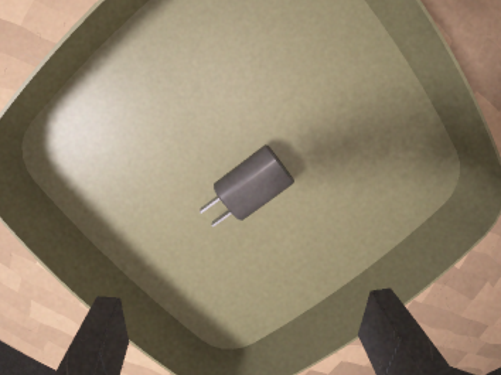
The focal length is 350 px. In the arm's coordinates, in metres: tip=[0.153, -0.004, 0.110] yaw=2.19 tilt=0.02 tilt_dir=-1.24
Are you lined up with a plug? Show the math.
Plug: pixel (251, 184)
Spot straight below the gripper: (235, 196)
Error right in the image: about 0.009 m
Error up in the image: about 0.008 m
Image right, in the arm's axes = (cos(yaw), sin(yaw)) = (cos(2.19), sin(2.19)) = (-0.580, 0.814)
Image up, in the arm's axes = (-sin(yaw), cos(yaw)) = (-0.814, -0.580)
Move = error right * image right + error up * image up = 0.009 * (-0.580, 0.814) + 0.008 * (-0.814, -0.580) = (-0.012, 0.003) m
Goal = tip + move = (0.153, -0.004) + (-0.012, 0.003) = (0.141, -0.001) m
Length of the move = sqrt((-0.012)^2 + 0.003^2) = 0.012 m
Lined up (within 0.02 m)? 0.012 < 0.02, so yes
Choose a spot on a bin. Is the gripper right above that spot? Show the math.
Bin: pixel (221, 85)
Spot straight below the gripper: (235, 196)
Error right in the image: about -0.008 m
Error up in the image: about 0.067 m
Image right, in the arm's axes = (cos(yaw), sin(yaw)) = (cos(2.19), sin(2.19)) = (-0.580, 0.814)
Image up, in the arm's axes = (-sin(yaw), cos(yaw)) = (-0.814, -0.580)
Move = error right * image right + error up * image up = -0.008 * (-0.580, 0.814) + 0.067 * (-0.814, -0.580) = (-0.050, -0.045) m
Goal = tip + move = (0.153, -0.004) + (-0.050, -0.045) = (0.103, -0.049) m
Length of the move = sqrt((-0.050)^2 + (-0.045)^2) = 0.067 m
Lined up (within 0.02 m)? 0.067 >= 0.02, so no
